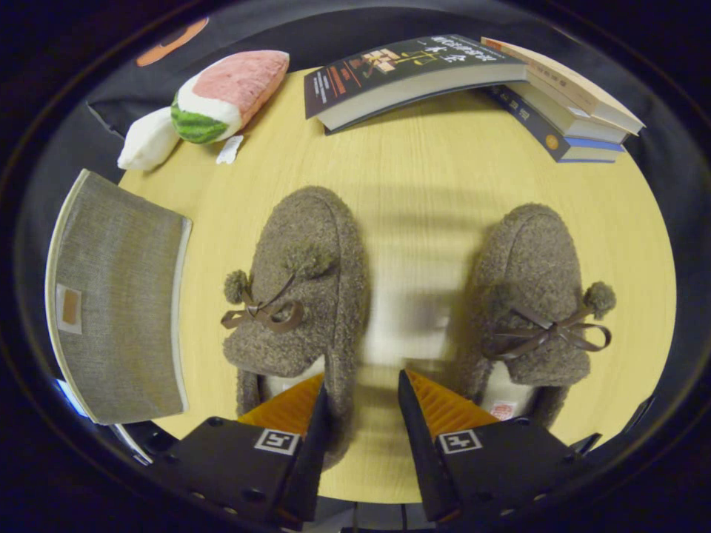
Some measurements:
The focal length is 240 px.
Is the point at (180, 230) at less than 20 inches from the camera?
yep
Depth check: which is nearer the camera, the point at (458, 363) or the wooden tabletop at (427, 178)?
the point at (458, 363)
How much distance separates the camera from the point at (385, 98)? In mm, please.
186 millimeters
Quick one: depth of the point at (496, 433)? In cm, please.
5.3 centimeters
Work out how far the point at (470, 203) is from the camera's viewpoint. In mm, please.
184 millimeters
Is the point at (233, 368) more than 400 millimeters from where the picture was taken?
nope
